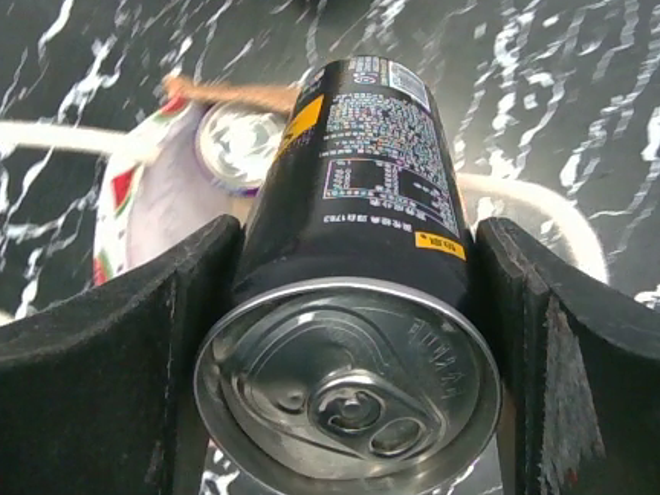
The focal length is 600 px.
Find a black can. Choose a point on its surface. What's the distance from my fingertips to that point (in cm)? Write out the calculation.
Where the fingertips would meet: pixel (362, 227), depth ≈ 14.9 cm
Black can: pixel (349, 379), depth ≈ 10.3 cm
Ahead = object depth - fingertip depth = 10.3 - 14.9 = -4.6 cm
Right of the fingertips ≈ 0.0 cm
Down from the fingertips ≈ 2.1 cm
Distance = √(ahead² + right² + down²) = √((-4.6)² + 0.0² + 2.1²) = 5.1 cm
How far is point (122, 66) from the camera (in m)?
0.449
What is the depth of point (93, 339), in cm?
7.4
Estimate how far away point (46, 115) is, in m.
0.442
